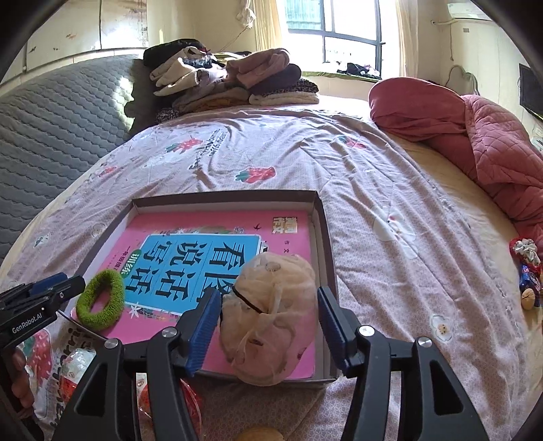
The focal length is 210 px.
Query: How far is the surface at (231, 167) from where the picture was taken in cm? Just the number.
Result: 39.7
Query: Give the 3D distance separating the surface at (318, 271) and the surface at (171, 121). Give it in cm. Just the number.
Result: 106.6
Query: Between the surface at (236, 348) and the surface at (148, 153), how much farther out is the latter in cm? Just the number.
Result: 41.8
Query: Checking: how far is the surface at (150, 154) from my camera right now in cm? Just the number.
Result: 50.2
